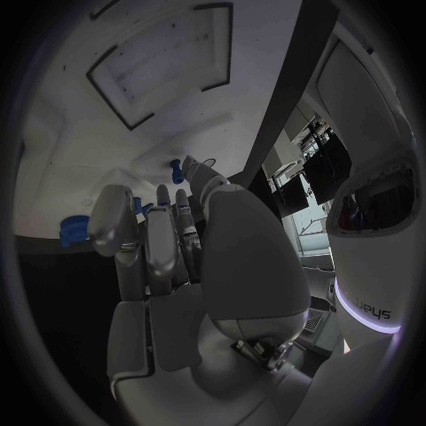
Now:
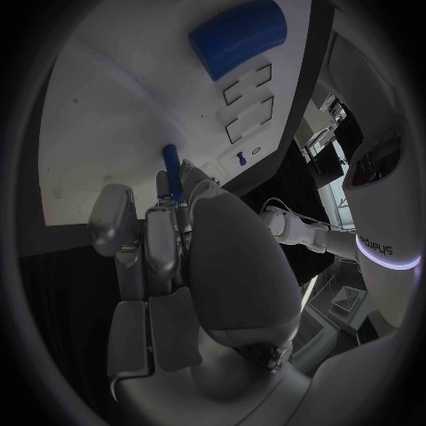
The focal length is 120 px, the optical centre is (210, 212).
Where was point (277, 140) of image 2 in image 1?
[243, 160]
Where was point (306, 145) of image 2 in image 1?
[273, 176]
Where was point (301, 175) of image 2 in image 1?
[265, 203]
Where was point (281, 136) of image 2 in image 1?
[250, 152]
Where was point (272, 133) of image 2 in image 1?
[237, 142]
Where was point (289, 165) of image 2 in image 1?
[255, 193]
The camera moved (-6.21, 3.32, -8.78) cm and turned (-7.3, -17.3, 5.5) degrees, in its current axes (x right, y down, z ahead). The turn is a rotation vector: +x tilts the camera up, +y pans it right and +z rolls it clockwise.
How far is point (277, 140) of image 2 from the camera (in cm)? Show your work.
In image 1: (243, 160)
Lens distortion: too large to triangulate
Estimated depth ≈ 25.8 cm
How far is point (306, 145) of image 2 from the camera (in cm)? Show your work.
In image 1: (273, 176)
Lens distortion: too large to triangulate
Estimated depth ≈ 111.5 cm
